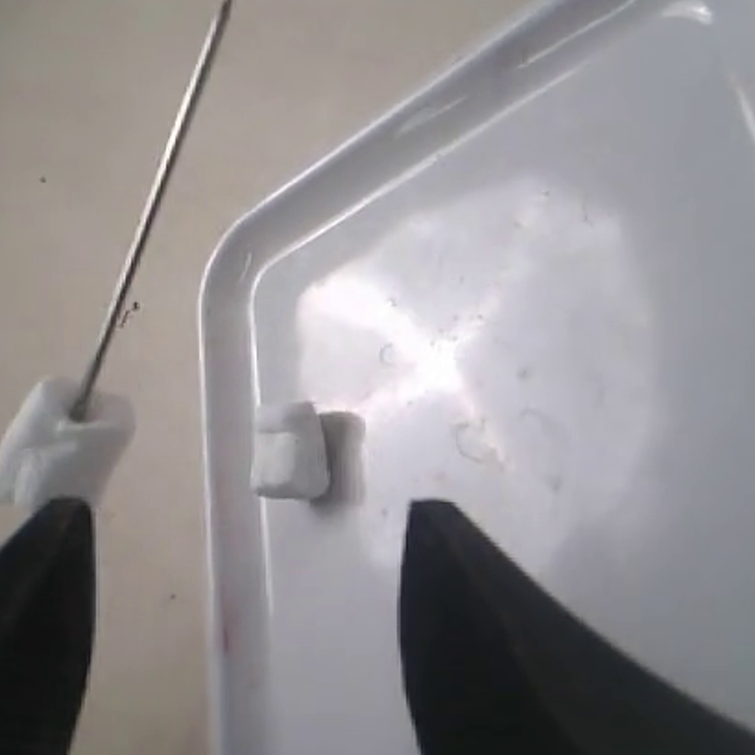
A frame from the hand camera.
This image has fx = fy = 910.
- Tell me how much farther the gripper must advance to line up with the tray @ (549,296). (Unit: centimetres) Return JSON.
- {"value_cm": 9.4}
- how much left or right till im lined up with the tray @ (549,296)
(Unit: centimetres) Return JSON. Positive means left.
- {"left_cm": -6.9}
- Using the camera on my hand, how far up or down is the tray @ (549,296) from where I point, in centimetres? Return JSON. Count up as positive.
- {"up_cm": 0.5}
